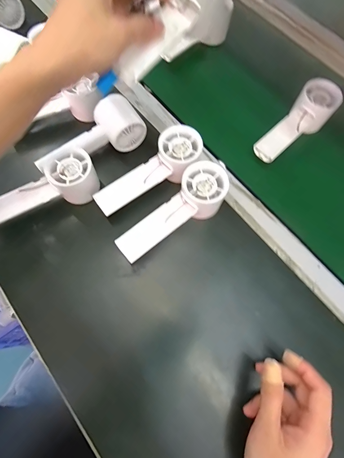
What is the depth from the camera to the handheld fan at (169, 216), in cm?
33.1
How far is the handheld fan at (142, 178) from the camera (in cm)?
35.2
